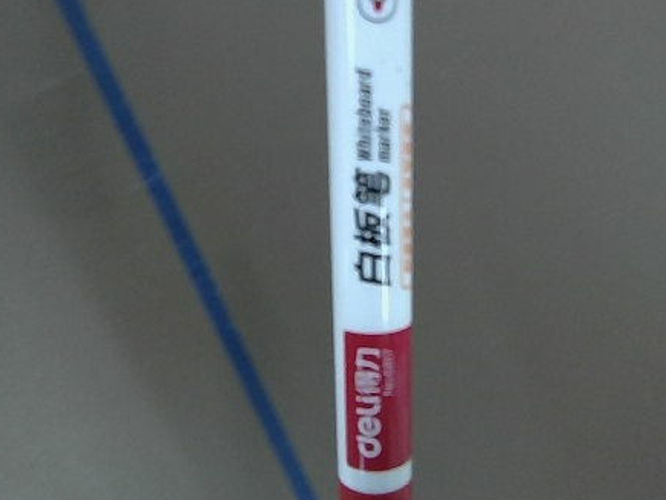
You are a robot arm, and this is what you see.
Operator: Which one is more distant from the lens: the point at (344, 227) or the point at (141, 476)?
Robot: point at (141, 476)
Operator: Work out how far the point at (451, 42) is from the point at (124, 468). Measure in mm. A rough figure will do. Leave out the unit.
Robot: 268
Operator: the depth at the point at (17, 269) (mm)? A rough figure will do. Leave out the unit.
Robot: 346
